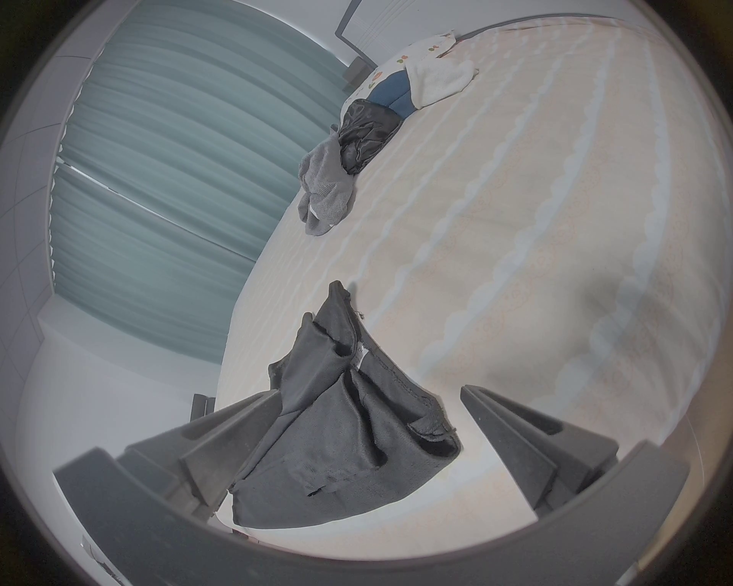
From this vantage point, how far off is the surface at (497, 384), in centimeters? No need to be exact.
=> About 10 cm.
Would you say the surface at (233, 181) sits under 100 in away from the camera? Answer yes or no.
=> yes
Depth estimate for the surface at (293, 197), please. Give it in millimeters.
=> About 1402 mm from the camera.
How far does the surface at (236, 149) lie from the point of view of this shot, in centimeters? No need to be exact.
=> Roughly 104 cm from the viewpoint.
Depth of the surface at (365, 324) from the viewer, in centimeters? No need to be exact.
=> Close to 21 cm.
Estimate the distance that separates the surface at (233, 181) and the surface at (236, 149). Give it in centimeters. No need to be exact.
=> The distance is about 23 cm.
